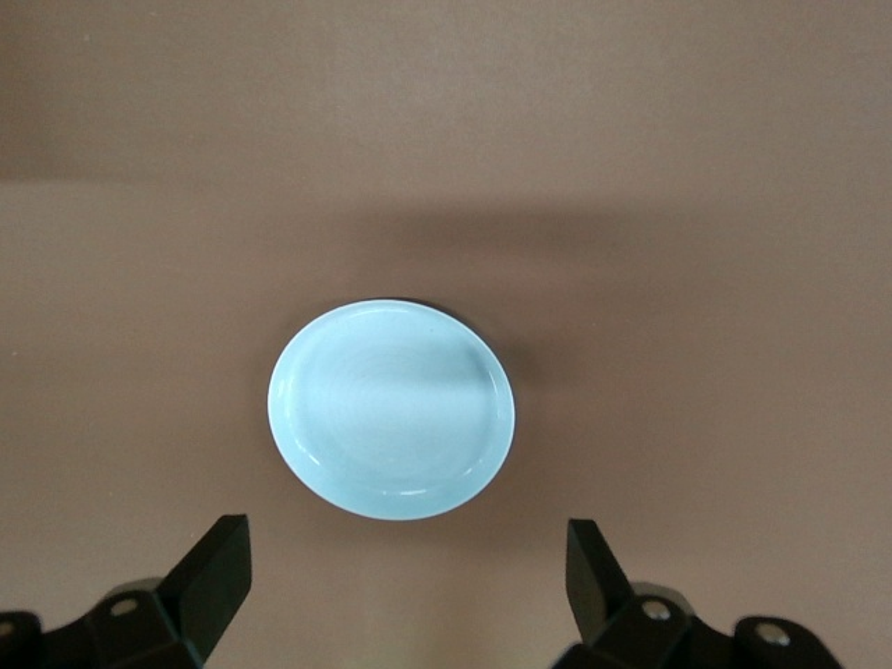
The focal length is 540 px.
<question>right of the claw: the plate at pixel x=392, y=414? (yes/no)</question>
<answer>no</answer>
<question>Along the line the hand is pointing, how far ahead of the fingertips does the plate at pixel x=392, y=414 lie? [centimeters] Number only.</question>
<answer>25.3</answer>
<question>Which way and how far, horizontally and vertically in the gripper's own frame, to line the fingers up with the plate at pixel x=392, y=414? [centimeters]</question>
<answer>3.1 left, then 3.0 down</answer>
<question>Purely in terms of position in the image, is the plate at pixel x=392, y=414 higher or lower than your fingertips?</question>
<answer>higher</answer>
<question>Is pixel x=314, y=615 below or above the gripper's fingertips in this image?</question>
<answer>below</answer>
